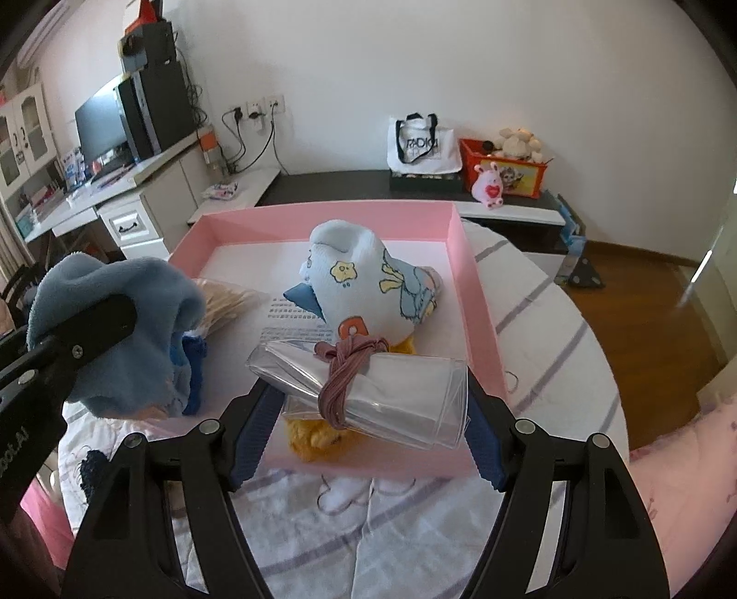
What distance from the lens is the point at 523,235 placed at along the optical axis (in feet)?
3.200

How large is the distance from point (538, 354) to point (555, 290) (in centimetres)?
8.5

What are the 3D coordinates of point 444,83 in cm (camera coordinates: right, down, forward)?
(31.6, -85.5, 86.7)

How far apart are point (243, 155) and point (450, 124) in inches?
37.01

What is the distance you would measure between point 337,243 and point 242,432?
119 millimetres

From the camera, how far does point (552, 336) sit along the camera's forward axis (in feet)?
0.673

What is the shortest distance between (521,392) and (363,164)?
3.942 ft

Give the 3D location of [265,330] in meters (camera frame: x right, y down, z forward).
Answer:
(-0.084, 0.028, 0.228)

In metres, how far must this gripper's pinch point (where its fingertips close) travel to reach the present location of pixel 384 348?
0.026

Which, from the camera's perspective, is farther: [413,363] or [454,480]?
[454,480]

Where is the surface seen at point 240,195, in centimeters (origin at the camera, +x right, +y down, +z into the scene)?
(-51.1, -41.7, 102.5)

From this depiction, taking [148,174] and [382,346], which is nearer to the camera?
[382,346]

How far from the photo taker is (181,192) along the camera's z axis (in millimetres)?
895

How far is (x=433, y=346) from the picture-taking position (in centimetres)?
21.0

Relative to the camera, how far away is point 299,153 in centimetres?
113.6

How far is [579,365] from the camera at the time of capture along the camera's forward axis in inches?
7.20

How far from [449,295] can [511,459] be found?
0.191 metres

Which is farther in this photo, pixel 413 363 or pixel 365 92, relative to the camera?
pixel 365 92

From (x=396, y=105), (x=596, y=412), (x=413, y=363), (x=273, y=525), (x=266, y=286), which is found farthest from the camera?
(x=396, y=105)

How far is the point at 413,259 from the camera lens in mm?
278

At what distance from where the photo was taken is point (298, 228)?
0.976 ft

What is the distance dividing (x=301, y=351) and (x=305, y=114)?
1.217m

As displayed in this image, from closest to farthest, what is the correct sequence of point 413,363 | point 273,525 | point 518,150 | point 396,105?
point 413,363 < point 273,525 < point 518,150 < point 396,105

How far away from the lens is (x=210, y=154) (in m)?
0.998

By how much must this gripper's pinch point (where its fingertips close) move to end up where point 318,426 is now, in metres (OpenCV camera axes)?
(-0.025, 0.029, 0.003)

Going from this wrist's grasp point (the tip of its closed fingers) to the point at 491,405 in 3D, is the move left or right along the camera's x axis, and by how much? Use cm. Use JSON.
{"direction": "right", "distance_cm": 4.1}

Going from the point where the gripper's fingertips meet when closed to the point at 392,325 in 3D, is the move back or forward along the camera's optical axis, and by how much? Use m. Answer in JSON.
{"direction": "forward", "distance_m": 0.027}
